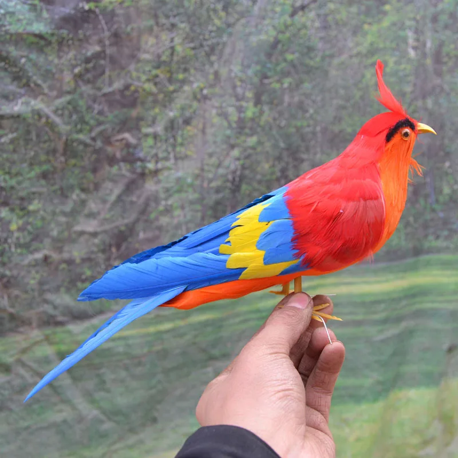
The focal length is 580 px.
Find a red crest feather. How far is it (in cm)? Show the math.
Position in the image: (387, 93)
Edge pixels: (376, 61), (399, 114)
Size in the image = √((399 - 376)² + (114 - 61)²) = 58 px
True size ≈ 4.0 cm
Depth = focal length × true size / size in the image = 580 × 4.0 / 58 = 40.0 cm
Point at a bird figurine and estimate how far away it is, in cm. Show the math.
Position in the image: (274, 232)
Edge pixels: (28, 395), (434, 132)
Size in the image = √((434 - 28)² + (395 - 132)²) = 484 px
True size ≈ 31.8 cm
Depth = focal length × true size / size in the image = 580 × 31.8 / 484 = 38.1 cm
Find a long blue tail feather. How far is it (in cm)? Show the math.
Position in the image: (109, 332)
Edge pixels: (24, 399), (185, 285)
Size in the image = √((185 - 24)² + (399 - 285)²) = 197 px
True size ≈ 12.3 cm
Depth = focal length × true size / size in the image = 580 × 12.3 / 197 = 36.2 cm
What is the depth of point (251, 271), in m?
0.371
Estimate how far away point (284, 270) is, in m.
0.377
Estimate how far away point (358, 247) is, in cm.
38.3
